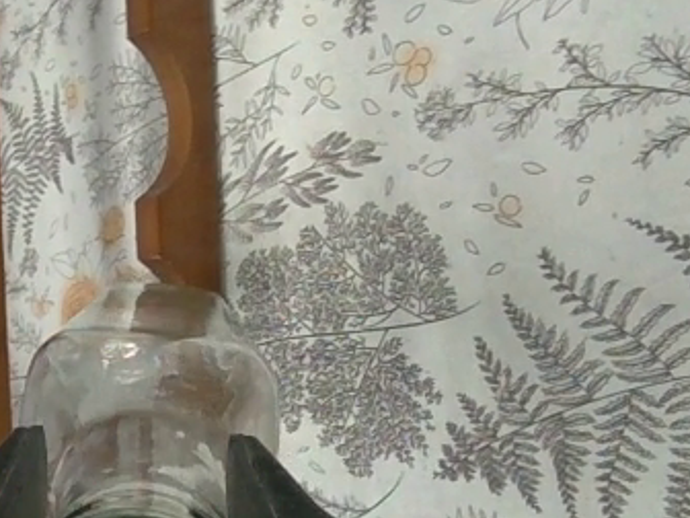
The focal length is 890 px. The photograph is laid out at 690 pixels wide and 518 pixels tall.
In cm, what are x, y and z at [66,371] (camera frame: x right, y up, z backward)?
(-5.6, -2.2, -17.0)

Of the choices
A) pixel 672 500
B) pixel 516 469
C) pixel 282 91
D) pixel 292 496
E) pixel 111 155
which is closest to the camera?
pixel 292 496

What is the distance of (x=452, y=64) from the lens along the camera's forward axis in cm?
33.3

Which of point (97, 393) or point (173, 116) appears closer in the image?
point (97, 393)

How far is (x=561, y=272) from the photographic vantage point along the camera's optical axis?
1.006ft

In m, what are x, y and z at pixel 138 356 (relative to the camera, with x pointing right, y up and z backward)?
(-0.042, -0.020, -0.175)

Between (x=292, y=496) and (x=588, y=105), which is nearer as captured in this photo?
(x=292, y=496)

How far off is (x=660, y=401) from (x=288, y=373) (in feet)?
0.48

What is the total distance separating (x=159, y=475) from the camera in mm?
136

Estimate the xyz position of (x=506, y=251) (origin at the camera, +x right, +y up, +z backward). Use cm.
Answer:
(5.2, 0.2, -31.9)

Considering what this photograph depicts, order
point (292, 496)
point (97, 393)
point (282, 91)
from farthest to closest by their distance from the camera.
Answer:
point (282, 91) > point (97, 393) > point (292, 496)

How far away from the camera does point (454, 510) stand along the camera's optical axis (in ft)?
1.07

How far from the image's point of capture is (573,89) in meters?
0.31

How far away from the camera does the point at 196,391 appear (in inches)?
6.78

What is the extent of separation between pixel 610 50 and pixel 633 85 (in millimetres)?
14

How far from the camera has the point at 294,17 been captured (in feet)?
1.24

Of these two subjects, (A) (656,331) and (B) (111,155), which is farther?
(B) (111,155)

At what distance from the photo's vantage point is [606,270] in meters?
0.30

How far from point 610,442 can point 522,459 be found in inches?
1.19

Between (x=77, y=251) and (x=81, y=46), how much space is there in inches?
4.38

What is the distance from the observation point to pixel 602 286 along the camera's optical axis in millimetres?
299

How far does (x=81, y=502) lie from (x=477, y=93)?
0.774 feet

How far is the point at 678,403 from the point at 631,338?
23 millimetres
